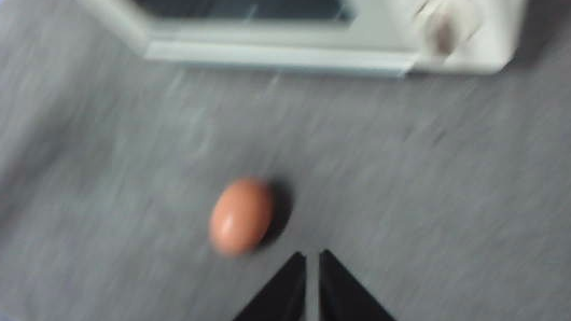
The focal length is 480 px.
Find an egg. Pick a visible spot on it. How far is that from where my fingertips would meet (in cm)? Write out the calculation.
Where the fingertips would meet: at (314, 265), depth ~ 12.3 cm
Egg: at (242, 210), depth ~ 35.3 cm
Forward = object depth - fingertip depth = 35.3 - 12.3 = 23.0 cm
Right of the fingertips ~ -5.0 cm
Down from the fingertips ~ 1.5 cm
Total distance = sqrt(forward**2 + right**2 + down**2) = sqrt(23.0**2 + (-5.0)**2 + 1.5**2) = 23.6 cm
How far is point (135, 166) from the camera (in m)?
0.476
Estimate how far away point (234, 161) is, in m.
0.429
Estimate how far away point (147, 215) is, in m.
0.438
